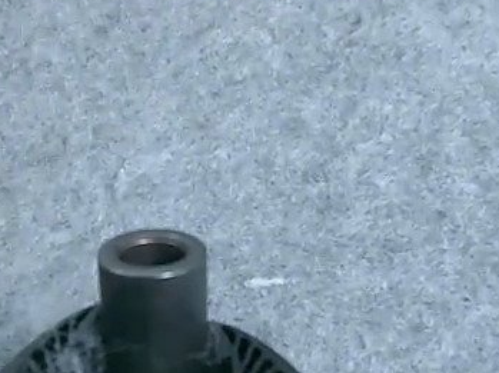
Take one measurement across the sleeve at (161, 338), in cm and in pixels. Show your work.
Physical span ≈ 1.9 cm
Edge pixels: (103, 346), (209, 332)
Span in pixels = √((209 - 103)² + (346 - 332)²) = 107 px
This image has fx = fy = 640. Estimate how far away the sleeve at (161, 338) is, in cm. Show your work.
Distance from the camera = focal length · physical span / span in pixels = 640 · 1.9 / 107 = 11.4 cm
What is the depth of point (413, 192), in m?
0.222
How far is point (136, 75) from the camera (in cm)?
25.5
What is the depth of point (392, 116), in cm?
23.4
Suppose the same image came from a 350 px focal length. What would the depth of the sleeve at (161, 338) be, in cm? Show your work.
Distance from the camera = focal length · physical span / span in pixels = 350 · 1.9 / 107 = 6.2 cm
